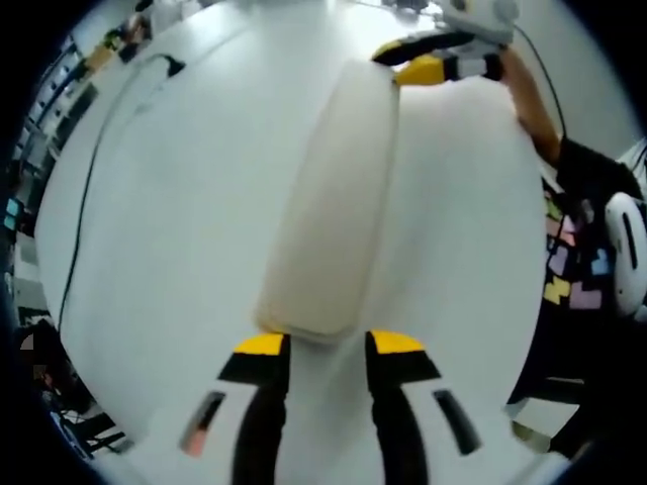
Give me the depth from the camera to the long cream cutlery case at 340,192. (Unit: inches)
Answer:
4.5in
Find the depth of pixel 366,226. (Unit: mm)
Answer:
118mm
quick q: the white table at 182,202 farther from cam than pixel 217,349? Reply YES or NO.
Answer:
YES
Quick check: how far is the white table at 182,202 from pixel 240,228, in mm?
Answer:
64mm
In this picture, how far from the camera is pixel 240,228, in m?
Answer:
0.142m
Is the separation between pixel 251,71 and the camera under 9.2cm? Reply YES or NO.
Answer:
NO
